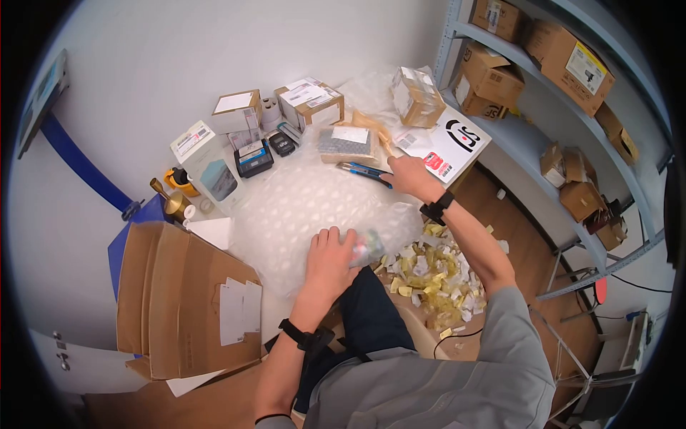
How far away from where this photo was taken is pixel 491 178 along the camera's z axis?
4.760ft

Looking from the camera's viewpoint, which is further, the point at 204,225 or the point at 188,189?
the point at 188,189

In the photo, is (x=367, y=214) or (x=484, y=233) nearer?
(x=484, y=233)

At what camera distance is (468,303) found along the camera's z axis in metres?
1.044

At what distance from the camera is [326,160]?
597mm

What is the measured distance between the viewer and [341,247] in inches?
16.03

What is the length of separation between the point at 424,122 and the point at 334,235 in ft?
1.576

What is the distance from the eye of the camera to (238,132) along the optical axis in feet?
1.842

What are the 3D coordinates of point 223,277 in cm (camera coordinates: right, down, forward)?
(-19.8, 10.4, 30.8)

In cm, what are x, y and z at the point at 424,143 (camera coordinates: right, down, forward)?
(24.7, -22.0, 63.5)

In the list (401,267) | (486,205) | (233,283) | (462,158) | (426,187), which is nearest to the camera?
(233,283)

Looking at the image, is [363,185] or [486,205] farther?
[486,205]

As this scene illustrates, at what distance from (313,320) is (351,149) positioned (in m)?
0.446

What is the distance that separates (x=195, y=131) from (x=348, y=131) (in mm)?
424

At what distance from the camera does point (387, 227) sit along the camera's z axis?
44.8cm

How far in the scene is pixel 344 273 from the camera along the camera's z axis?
384mm

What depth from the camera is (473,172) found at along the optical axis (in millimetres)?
1442

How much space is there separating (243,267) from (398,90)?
68.6 cm

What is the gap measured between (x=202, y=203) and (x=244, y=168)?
16.5cm

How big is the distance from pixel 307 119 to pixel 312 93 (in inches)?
4.23

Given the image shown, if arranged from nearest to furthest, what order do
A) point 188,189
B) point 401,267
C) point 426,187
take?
point 426,187, point 188,189, point 401,267

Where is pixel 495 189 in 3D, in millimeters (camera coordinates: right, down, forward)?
(1168, -185, 1419)

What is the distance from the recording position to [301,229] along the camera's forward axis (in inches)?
20.50
